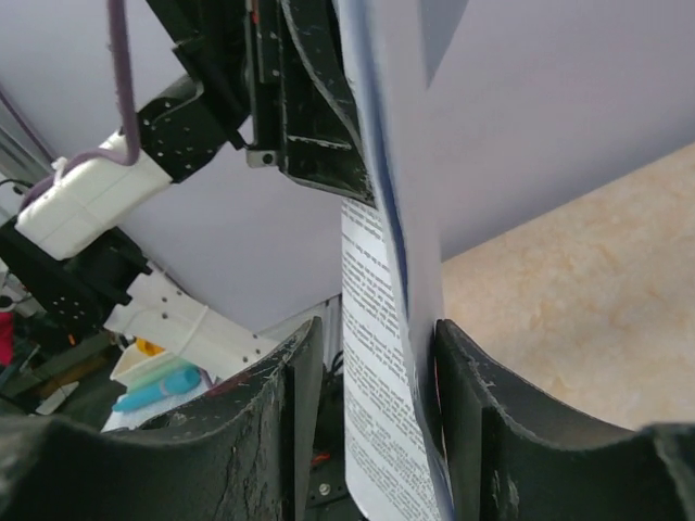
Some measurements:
In camera coordinates, the files @ 387,359 has a depth of 22.8 centimeters.
Behind the point at 80,187, at a greater camera distance, sits the point at 598,211, by 27.4 centimeters.
The distance from the camera to the point at 62,318 exceeds that to the point at 340,92 by 25.7 centimeters.
From the lens, the point at 308,361 is about 11.5 centimeters away.
